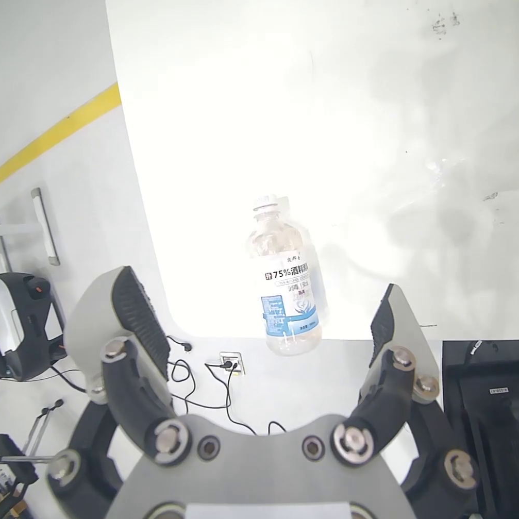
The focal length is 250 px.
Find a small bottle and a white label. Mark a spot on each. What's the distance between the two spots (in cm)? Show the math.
Small bottle: at (274, 244), depth ≈ 26.4 cm
White label: at (284, 284), depth ≈ 25.0 cm
Offset in the image plane ≈ 4.3 cm
Depth offset = 26.4 − 25.0 = 1.4 cm
Distance = √(offset in the image plane² + depth offset²) = √(4.3² + 1.4²) = 4.5 cm
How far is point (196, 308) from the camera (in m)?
0.371
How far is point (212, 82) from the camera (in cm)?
27.8
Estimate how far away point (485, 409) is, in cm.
53.4
